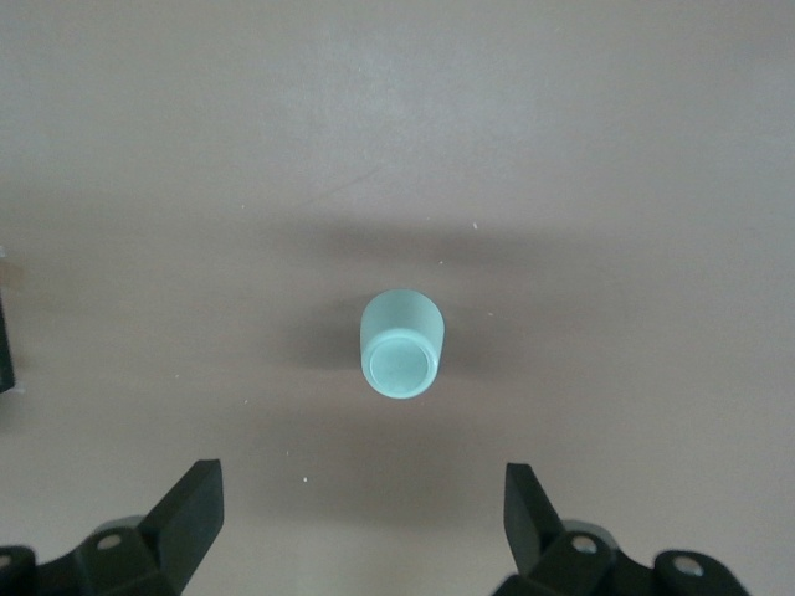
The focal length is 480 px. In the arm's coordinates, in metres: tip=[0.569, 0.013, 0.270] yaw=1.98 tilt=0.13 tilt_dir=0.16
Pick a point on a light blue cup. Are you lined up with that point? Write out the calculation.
Light blue cup: at (401, 335)
Where the gripper would land: (393, 302)
Error right in the picture ≈ 0.007 m
Error up in the picture ≈ -0.012 m
Picture right, in the arm's axes = (cos(yaw), sin(yaw)) = (cos(1.98), sin(1.98)) = (-0.398, 0.917)
Picture up, in the arm's axes = (-sin(yaw), cos(yaw)) = (-0.917, -0.398)
Move = error right × picture right + error up × picture up = 0.007 × (-0.398, 0.917) + (-0.012) × (-0.917, -0.398) = (0.008, 0.011) m
Target = tip + move = (0.569, 0.013) + (0.008, 0.011) = (0.577, 0.024) m
Length of the move = √(0.008² + 0.011²) = 0.014 m
Lined up (within 0.02 m)? 0.014 < 0.02, so yes
